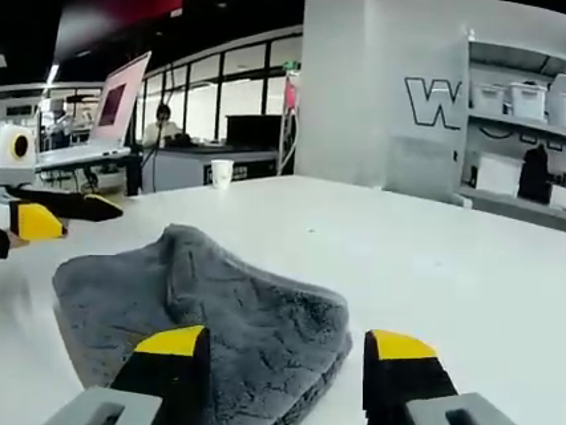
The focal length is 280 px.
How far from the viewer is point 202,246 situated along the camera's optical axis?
0.208 m

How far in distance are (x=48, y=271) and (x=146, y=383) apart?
1.039 feet

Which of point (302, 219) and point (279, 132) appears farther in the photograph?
point (279, 132)

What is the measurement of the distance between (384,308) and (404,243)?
0.251 metres

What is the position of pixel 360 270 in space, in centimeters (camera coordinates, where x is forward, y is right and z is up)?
(37.5, 10.8, -8.1)

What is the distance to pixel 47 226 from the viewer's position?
0.161 m

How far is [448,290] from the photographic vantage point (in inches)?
12.76

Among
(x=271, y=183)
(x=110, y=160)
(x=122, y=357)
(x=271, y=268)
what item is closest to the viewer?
(x=122, y=357)

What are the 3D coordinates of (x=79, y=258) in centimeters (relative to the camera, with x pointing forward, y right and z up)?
(21.4, -19.4, -4.5)

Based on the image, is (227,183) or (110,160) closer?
(110,160)

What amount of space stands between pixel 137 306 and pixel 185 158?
221.5 centimetres

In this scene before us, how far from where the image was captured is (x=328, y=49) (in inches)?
95.28

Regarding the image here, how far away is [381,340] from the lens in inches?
3.56

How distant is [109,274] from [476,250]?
0.614 meters

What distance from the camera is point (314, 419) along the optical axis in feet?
0.479

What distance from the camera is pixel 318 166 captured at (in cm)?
267.4

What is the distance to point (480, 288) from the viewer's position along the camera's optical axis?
0.323m

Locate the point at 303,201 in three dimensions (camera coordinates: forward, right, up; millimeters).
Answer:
(779, 57, 31)

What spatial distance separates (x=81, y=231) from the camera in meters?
0.388

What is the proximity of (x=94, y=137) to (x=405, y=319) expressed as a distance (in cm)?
85.6

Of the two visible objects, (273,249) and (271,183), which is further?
(271,183)

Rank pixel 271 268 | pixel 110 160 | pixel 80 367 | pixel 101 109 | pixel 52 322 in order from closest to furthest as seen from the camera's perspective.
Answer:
pixel 80 367
pixel 52 322
pixel 271 268
pixel 110 160
pixel 101 109

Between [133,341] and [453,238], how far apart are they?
628mm
